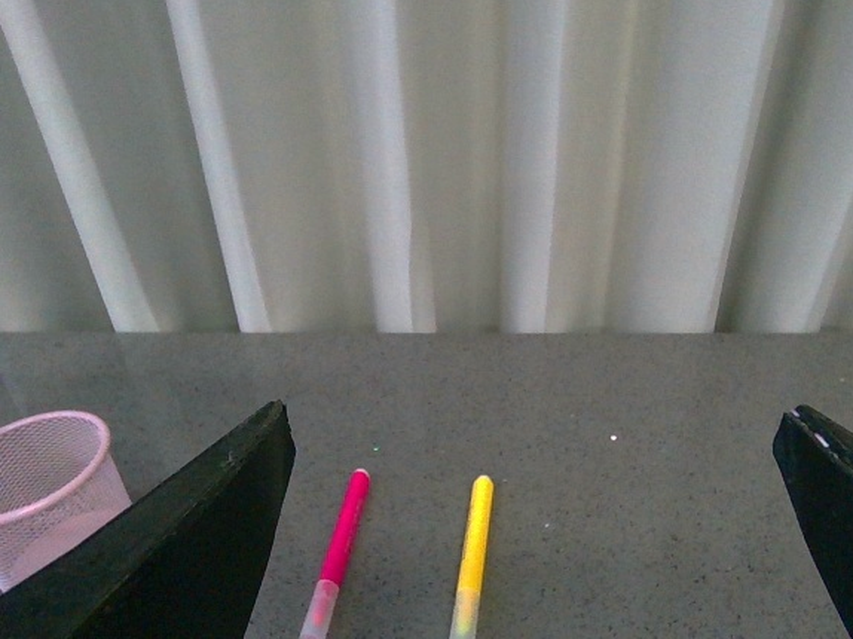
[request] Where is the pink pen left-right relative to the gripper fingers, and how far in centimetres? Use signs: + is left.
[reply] 10.0
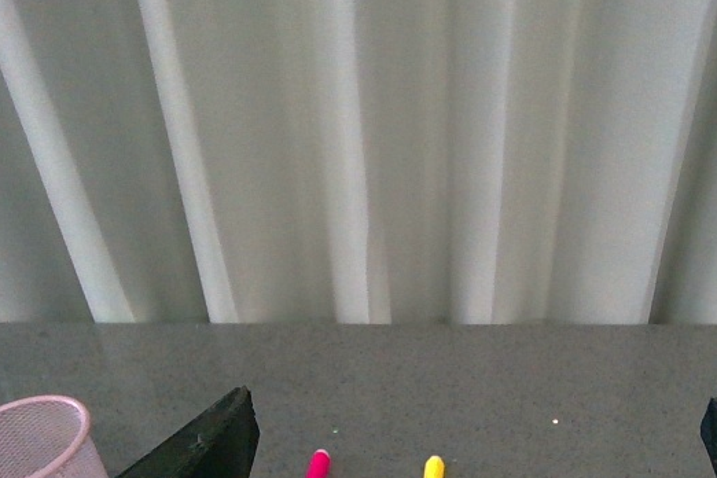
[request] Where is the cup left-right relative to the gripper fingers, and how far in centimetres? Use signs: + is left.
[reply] 22.5
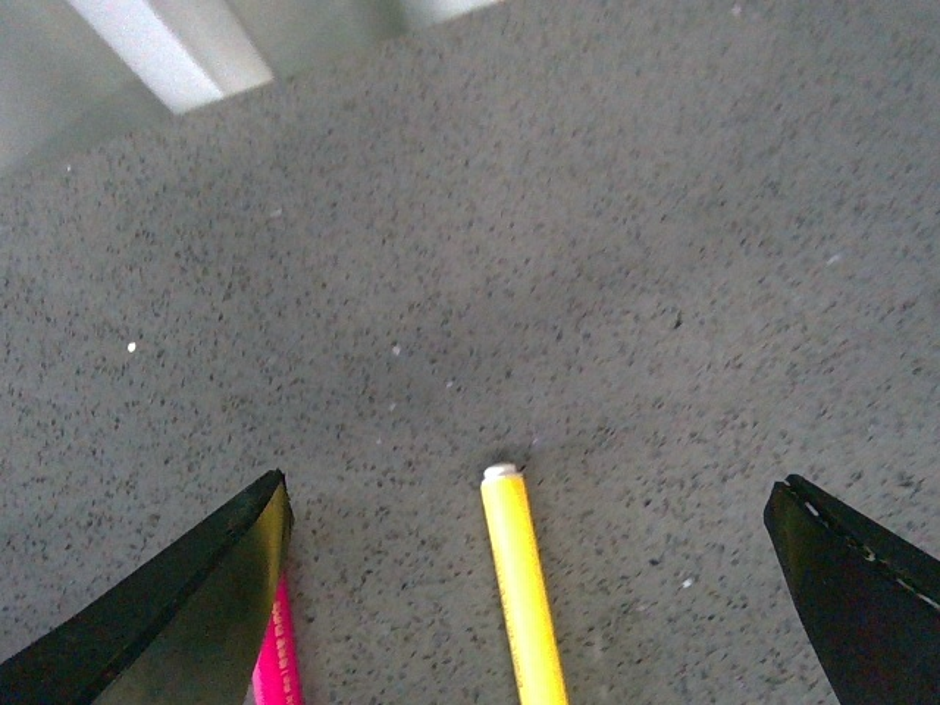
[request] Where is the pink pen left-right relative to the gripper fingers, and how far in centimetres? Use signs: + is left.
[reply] 7.6
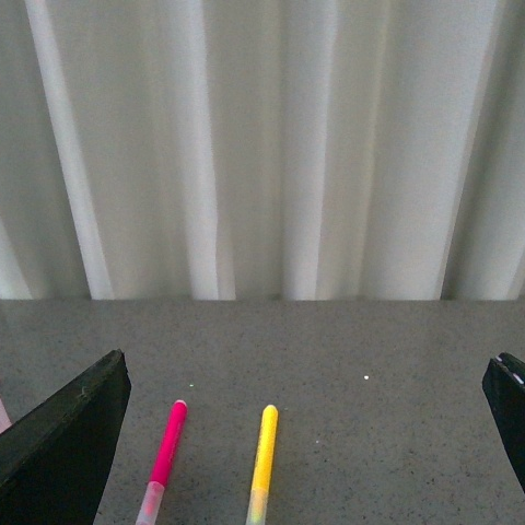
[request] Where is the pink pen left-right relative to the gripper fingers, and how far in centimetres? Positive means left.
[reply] 9.6
